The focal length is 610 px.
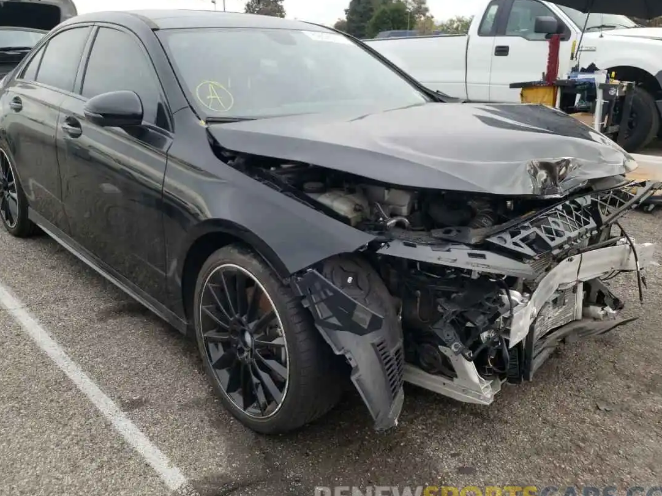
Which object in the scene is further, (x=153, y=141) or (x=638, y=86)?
(x=638, y=86)

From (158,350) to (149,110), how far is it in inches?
48.8

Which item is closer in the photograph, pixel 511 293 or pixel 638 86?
pixel 511 293

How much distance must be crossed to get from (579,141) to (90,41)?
2.83m

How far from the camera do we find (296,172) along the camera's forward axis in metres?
2.45

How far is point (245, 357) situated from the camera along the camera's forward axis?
98.5 inches

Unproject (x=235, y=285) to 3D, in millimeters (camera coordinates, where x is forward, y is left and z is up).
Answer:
(2484, 391, -155)

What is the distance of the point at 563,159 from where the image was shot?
91.0 inches

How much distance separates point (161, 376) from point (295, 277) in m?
1.16

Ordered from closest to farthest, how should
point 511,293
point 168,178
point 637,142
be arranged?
point 511,293
point 168,178
point 637,142

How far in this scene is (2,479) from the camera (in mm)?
2259

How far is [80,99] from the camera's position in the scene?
11.6ft

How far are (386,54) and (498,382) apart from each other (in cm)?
827

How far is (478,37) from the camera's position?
29.0 ft

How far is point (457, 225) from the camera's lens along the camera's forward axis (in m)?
2.32

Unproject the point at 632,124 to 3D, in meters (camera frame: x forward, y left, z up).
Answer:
(7.54, -3.73, 1.53)

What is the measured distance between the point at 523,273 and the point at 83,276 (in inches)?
124

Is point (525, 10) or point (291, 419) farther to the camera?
point (525, 10)

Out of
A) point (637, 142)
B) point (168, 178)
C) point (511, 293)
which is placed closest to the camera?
point (511, 293)

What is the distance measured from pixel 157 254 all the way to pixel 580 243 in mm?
1878

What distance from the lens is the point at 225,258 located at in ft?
8.09

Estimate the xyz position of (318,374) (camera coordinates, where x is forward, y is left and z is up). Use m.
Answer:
(2.26, 0.05, -0.47)

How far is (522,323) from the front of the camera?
2.17 meters
